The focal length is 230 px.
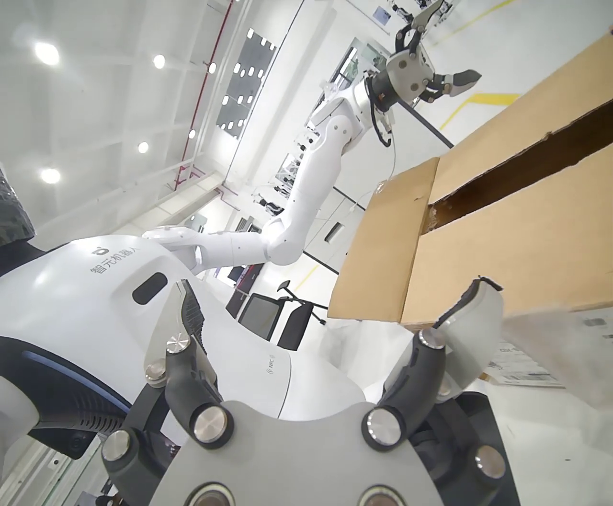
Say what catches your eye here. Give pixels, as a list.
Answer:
- printed paper (526, 366)

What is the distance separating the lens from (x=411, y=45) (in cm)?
31.5

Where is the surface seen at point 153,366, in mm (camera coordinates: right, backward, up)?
(-56, -86, -39)

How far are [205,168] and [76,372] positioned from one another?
6118 millimetres

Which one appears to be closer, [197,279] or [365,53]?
[197,279]

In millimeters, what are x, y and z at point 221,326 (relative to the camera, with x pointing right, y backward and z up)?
(-138, -398, -111)

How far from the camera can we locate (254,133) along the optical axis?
15.768 ft

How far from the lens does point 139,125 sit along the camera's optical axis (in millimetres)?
3741

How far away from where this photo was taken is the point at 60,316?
0.250 meters

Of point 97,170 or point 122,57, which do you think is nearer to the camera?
point 122,57

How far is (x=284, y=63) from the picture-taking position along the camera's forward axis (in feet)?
13.273

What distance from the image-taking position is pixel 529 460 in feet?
0.688

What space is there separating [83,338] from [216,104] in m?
5.702

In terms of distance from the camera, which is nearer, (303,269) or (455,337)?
(455,337)

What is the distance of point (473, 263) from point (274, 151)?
5281 mm

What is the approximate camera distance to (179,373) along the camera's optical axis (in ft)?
0.245

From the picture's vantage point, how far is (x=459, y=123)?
1801mm

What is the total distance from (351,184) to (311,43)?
15.093ft
